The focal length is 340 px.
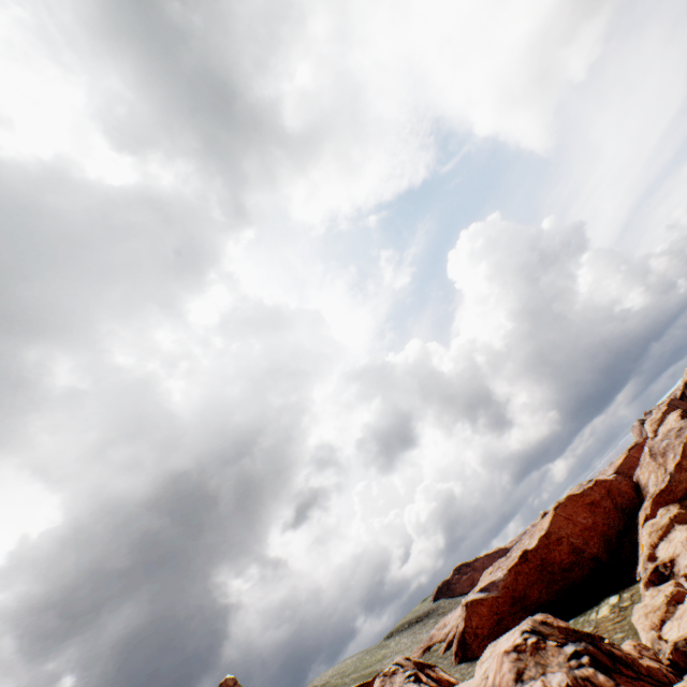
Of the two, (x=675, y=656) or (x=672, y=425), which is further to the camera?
(x=672, y=425)

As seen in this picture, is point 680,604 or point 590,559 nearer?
point 680,604

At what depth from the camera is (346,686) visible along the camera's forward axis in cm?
6250

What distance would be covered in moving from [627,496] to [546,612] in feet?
87.6

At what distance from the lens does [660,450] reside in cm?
4972

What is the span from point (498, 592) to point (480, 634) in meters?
5.91

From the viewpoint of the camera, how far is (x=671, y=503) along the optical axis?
38.9m

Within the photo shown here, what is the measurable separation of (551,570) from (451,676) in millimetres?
21392

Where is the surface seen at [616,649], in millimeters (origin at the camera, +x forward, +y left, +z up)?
(20578, -16366, -18360)

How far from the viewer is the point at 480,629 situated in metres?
47.1

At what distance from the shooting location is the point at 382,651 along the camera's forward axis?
241ft

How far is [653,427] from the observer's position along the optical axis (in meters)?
70.7

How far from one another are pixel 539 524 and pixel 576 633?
39215 mm

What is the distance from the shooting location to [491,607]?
1889 inches

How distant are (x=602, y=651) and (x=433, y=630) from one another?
59.3 m

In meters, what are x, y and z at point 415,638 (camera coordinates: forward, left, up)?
(70.31, -14.83, -60.31)

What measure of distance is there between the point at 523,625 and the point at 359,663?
232 ft

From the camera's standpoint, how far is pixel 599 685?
17734 millimetres

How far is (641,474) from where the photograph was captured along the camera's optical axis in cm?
5909

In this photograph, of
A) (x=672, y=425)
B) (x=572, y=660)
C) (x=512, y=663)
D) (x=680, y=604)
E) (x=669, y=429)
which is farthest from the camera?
(x=672, y=425)

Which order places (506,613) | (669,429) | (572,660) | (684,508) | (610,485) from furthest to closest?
1. (610,485)
2. (669,429)
3. (506,613)
4. (684,508)
5. (572,660)

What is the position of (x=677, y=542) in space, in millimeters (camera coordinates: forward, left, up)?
(32875, -32002, -19057)

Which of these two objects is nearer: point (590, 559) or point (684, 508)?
point (684, 508)
